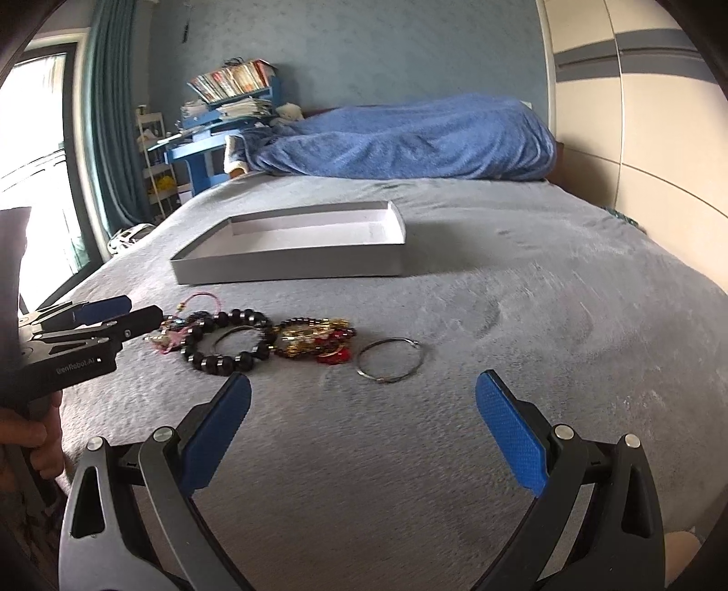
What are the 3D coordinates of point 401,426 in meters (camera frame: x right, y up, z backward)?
(0.023, -0.073, -0.147)

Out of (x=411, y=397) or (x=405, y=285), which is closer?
(x=411, y=397)

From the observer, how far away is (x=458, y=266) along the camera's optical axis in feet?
1.04

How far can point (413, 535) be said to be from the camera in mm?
93

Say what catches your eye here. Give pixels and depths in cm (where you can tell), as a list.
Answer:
- black bead bracelet (227, 341)
- blue desk (199, 172): 172.0 cm
- heaped blue blanket (409, 136): 97.4 cm
- grey bedspread (523, 295): 25.4 cm
- curtained window (41, 159)
- plain metal bangle (391, 359)

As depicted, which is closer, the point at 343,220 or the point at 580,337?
the point at 580,337

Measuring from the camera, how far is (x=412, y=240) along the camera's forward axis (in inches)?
15.33

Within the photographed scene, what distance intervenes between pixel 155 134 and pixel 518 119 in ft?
8.18

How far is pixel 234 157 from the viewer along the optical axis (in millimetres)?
1018

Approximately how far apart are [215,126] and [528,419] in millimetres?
1826

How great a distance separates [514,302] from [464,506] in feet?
0.66

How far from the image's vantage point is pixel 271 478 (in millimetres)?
119

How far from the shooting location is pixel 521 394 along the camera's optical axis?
0.15m

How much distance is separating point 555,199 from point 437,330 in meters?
0.73

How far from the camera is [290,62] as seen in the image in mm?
1377

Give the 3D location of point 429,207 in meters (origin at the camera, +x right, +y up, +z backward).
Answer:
(0.143, 0.189, -0.551)

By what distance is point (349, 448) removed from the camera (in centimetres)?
13.7
